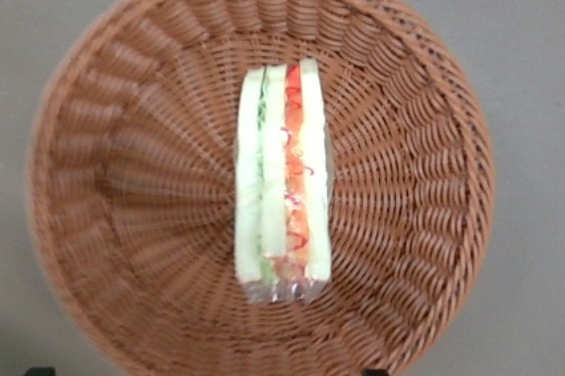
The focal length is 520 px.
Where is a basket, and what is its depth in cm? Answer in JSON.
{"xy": [133, 185], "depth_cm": 37.0}
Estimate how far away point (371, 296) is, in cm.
37.1
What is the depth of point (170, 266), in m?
0.379
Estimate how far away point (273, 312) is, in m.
0.377
